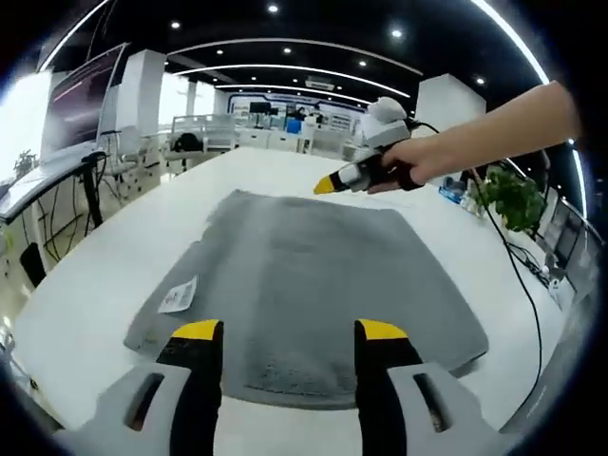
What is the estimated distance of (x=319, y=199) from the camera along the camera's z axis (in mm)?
445

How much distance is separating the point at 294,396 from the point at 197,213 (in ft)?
0.981

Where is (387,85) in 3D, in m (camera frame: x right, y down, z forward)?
(2.327, -3.769, 3.795)

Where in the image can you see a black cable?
(522, 285)

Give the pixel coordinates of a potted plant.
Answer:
(508, 195)

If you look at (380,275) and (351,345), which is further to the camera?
(380,275)

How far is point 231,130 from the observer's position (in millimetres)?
2456

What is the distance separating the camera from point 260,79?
195.15 inches

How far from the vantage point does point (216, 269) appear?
0.204 m

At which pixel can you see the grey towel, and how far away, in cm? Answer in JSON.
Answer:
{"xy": [304, 271], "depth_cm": 22.5}

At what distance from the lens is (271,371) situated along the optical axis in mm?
119

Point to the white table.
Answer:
(90,285)

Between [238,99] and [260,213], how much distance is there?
22.339 feet

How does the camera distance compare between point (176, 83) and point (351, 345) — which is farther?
point (176, 83)

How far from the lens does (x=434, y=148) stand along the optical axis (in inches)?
7.52

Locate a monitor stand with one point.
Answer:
[85,104]

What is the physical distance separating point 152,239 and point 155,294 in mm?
105

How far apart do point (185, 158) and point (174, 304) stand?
7.976ft

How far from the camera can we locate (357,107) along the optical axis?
5.271 meters

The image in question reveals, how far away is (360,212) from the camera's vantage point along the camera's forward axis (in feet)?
1.340

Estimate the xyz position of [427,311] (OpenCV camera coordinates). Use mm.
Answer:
(151, 93, 184)

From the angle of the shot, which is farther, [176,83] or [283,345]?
[176,83]

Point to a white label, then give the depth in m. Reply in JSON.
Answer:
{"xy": [178, 294], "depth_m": 0.162}
